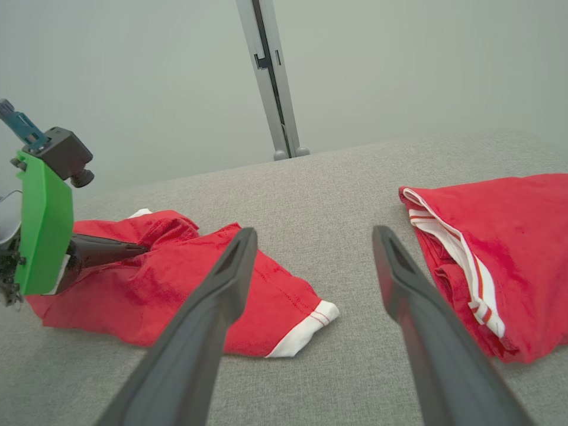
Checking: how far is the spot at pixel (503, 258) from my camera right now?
21.7 cm, roughly.
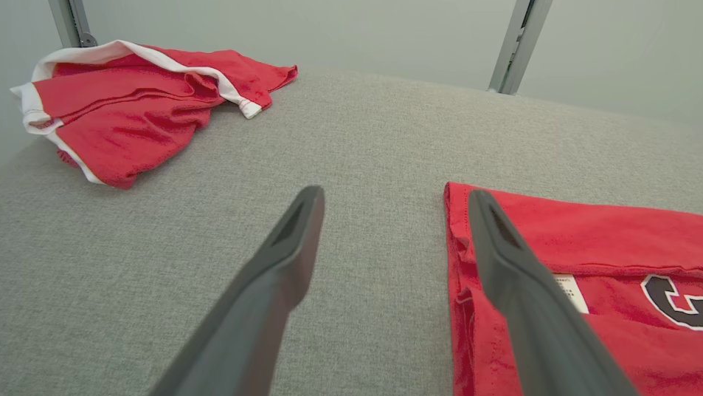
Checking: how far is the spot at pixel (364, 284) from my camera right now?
23.4 cm, roughly.
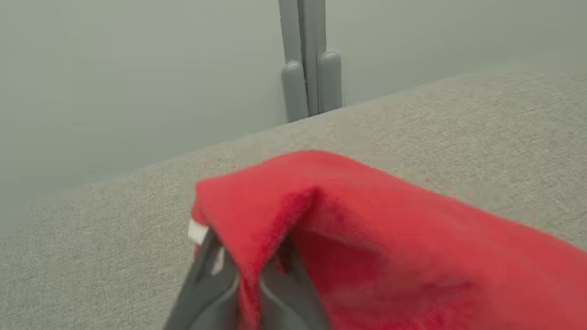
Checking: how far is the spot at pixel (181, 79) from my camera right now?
69.6 cm, roughly.
